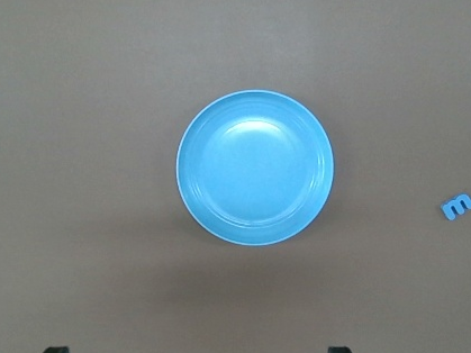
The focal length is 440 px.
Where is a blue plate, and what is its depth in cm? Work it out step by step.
Location: (253, 166)
Edge pixels: (175, 168), (333, 168)
Size in pixels = 333 − 175 = 158 px
Actual size ≈ 19.7 cm
Distance = focal length × actual size / size in pixels = 440 × 19.7 / 158 = 54.9 cm
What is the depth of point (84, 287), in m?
0.600
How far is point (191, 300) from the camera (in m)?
0.600
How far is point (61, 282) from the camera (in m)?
0.600
